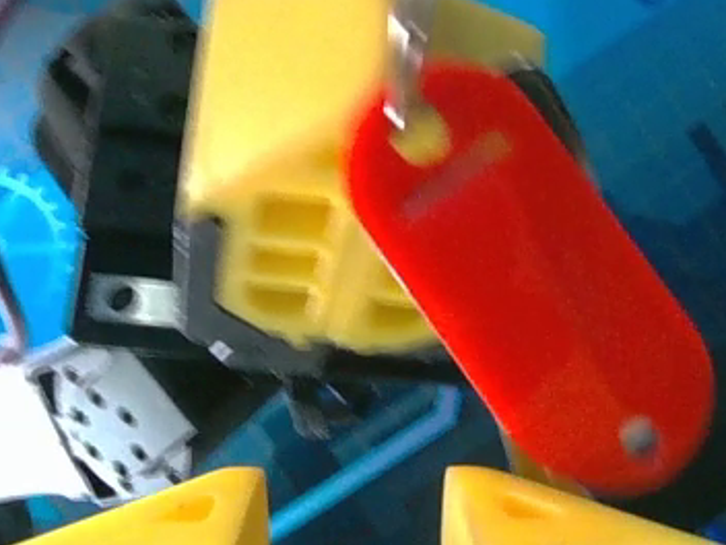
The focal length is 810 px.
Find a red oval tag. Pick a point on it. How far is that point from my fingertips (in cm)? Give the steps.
Where the fingertips would meet: pixel (353, 506), depth ≈ 9.3 cm
Red oval tag: pixel (533, 281), depth ≈ 9.2 cm
Forward = object depth - fingertip depth = 9.2 - 9.3 = -0.1 cm
Right of the fingertips ≈ 2.0 cm
Down from the fingertips ≈ -2.6 cm
Total distance = sqrt(forward^2 + right^2 + down^2) = sqrt((-0.1)^2 + 2.0^2 + (-2.6)^2) = 3.3 cm
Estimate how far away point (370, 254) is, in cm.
10.8
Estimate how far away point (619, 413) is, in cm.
9.4
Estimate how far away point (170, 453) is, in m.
0.258
